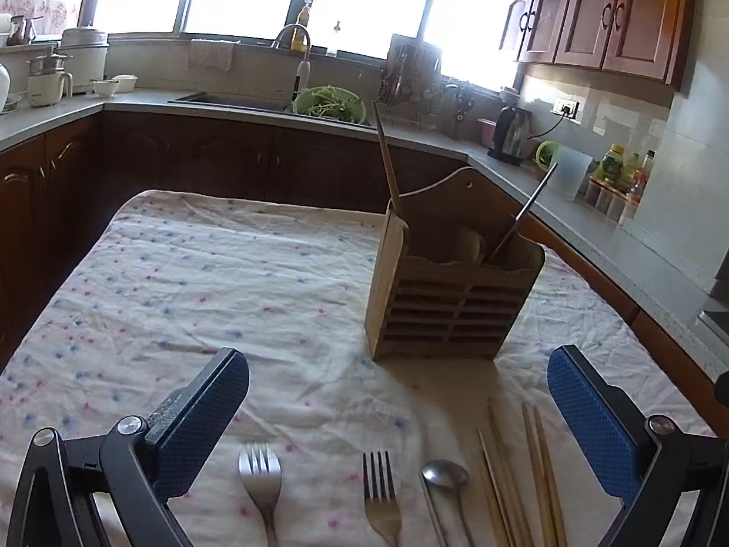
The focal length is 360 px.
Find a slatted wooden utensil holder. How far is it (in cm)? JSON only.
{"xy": [437, 303], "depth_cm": 32.1}
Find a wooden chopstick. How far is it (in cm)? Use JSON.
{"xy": [525, 533], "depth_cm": 19.0}
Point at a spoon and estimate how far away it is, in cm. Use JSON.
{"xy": [447, 475], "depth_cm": 23.3}
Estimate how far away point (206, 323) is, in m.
0.313
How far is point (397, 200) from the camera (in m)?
0.327
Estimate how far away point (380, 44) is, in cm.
170.5
